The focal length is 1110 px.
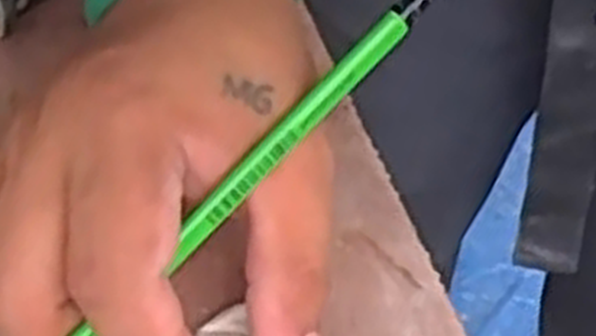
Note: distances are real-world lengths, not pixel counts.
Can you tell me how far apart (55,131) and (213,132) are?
0.040 m

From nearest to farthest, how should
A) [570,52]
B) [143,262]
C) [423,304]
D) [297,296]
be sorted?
[143,262]
[297,296]
[423,304]
[570,52]

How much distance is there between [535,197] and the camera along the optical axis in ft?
1.781

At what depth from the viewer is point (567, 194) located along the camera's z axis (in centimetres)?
53.9

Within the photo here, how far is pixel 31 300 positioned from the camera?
10.58 inches

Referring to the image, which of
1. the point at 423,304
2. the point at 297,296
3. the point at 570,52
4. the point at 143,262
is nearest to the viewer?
the point at 143,262

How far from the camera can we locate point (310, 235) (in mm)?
294

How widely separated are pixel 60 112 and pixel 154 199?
3.7 centimetres

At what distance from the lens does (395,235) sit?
353 millimetres

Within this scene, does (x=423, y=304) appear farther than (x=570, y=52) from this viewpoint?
No

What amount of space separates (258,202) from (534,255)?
0.301 meters

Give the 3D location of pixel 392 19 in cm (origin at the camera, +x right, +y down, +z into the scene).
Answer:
(2.5, -3.9, 29.6)

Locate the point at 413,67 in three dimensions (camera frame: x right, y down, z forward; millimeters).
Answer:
(55, -48, 531)

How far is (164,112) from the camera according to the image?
27.4cm

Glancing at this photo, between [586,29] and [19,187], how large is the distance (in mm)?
288

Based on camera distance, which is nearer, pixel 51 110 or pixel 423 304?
pixel 51 110

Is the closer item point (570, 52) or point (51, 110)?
point (51, 110)

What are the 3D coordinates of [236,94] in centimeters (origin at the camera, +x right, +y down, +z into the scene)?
(-1.6, -1.9, 28.8)

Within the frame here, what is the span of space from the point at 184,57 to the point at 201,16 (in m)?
0.017

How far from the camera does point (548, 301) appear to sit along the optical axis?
655mm

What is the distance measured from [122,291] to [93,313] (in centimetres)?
1.0

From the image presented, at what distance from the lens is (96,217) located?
0.259m

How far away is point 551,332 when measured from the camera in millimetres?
656
